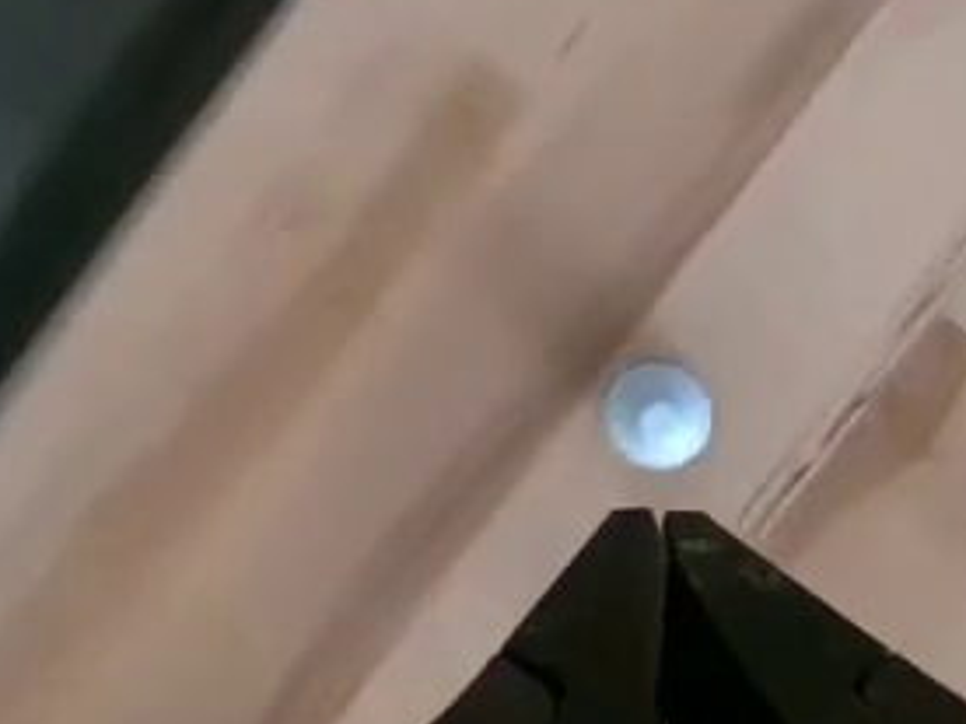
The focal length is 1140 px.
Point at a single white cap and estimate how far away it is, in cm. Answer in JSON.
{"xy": [656, 414], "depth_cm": 19.5}
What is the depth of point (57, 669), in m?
0.224
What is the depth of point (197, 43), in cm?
22.1
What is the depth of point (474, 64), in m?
0.219
